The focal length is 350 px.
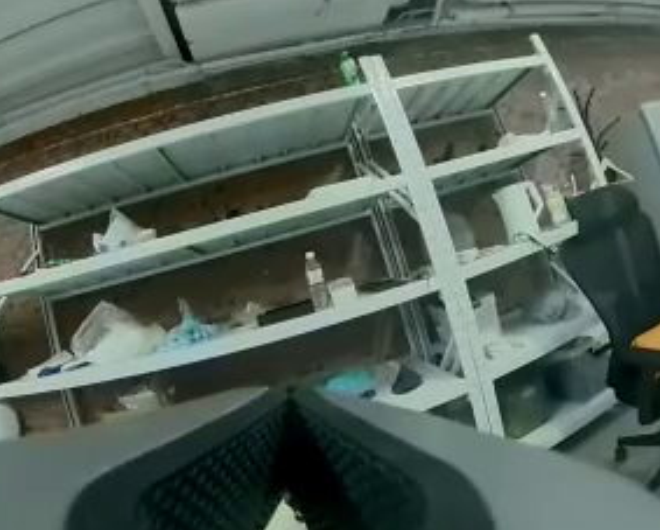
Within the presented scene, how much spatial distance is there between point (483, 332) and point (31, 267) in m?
2.435

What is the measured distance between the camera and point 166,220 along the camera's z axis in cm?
177.8

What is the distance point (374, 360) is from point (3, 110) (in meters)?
2.866

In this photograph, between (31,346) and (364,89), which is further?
(31,346)

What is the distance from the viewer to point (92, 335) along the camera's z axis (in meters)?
1.233

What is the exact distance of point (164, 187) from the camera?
175.2 centimetres

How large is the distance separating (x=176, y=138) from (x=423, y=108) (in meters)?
1.273

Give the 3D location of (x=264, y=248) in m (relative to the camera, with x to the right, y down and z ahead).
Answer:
(-0.346, -0.084, 1.851)

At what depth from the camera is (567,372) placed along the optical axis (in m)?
1.470

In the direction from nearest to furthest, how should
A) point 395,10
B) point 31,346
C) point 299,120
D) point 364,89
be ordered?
point 364,89 < point 299,120 < point 31,346 < point 395,10

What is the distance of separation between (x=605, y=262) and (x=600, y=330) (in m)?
0.630

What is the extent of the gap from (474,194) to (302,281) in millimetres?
1139

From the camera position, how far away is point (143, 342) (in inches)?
51.20

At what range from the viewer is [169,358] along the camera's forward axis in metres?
1.181

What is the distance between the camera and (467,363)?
1.307 metres

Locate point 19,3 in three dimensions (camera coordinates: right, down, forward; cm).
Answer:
(-155.0, -128.1, 107.1)

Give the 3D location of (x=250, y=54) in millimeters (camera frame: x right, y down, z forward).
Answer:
(-437, -1192, 1748)

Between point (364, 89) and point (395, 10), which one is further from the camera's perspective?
point (395, 10)

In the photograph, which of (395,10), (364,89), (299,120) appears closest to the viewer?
(364,89)

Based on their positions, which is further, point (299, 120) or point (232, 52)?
point (232, 52)

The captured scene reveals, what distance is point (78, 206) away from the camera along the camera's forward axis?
1.596 meters

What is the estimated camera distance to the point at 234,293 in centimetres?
182.1

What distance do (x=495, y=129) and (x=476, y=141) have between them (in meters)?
0.170
